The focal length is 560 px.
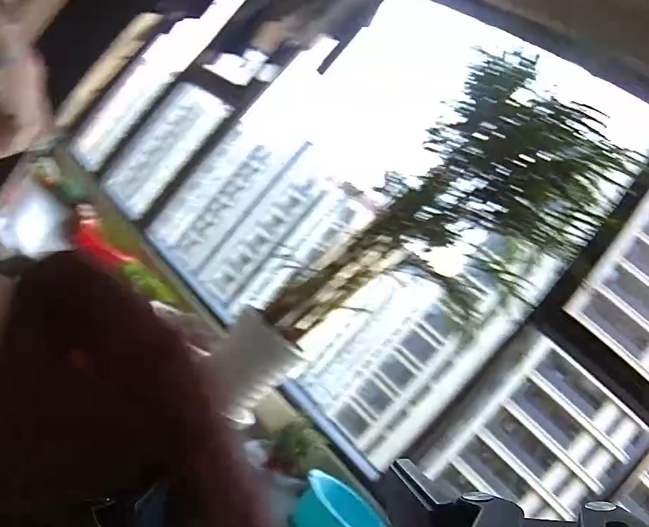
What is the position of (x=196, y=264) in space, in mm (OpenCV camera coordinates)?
(-660, 1, 2849)

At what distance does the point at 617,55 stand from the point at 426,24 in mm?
917

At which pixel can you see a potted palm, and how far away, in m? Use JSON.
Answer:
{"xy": [261, 357], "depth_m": 1.977}

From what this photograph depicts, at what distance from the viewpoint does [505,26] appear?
2.391 m

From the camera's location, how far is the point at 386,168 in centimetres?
238.2

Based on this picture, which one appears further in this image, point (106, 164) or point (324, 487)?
point (106, 164)

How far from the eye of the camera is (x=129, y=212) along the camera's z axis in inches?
124.02

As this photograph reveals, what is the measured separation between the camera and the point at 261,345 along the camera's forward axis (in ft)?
6.475

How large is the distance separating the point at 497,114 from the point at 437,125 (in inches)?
9.94

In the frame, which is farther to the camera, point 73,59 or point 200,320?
point 200,320

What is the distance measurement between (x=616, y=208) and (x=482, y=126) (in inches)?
24.70

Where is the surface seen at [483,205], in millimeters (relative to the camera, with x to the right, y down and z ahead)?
(599, -226, 2055)

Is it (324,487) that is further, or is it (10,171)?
(324,487)

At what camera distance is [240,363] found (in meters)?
1.994

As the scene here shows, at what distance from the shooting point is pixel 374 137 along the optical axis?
244.9 centimetres

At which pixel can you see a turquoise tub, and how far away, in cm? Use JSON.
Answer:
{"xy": [336, 524], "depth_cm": 160.3}

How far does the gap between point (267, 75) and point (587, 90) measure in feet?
5.590

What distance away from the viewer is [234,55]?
2.784 meters

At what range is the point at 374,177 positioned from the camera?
2.393 m
